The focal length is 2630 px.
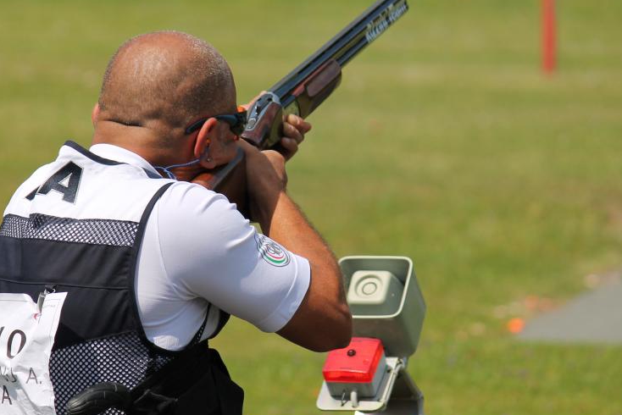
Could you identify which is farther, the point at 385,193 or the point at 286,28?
the point at 286,28

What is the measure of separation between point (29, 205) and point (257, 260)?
622 mm

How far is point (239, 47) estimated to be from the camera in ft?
135

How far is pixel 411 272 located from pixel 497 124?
74.4 ft

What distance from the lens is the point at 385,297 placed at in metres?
7.69

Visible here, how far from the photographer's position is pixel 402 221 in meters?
21.7

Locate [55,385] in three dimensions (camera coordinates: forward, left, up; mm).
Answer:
(5944, 578, -404)

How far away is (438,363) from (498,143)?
13.0 meters

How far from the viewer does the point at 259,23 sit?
154 feet

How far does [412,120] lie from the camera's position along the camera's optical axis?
30.8m

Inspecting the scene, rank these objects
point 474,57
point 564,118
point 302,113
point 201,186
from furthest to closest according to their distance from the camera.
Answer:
point 474,57
point 564,118
point 302,113
point 201,186

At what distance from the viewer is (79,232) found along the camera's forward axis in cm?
605

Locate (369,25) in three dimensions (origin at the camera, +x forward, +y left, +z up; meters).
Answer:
(9.55, -0.21, 0.66)

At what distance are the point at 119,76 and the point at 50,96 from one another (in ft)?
86.5

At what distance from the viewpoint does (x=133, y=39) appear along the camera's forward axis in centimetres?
657

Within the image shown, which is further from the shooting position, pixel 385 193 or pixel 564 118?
pixel 564 118

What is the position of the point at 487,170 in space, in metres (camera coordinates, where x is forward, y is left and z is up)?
(25.62, -1.72, 0.36)

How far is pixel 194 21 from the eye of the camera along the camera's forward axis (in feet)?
154

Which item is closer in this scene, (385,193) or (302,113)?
(302,113)

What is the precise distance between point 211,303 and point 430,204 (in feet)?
54.3

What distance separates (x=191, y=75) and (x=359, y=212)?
52.3ft

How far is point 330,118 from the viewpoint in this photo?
31125mm

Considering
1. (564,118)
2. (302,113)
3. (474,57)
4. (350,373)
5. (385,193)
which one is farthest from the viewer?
(474,57)
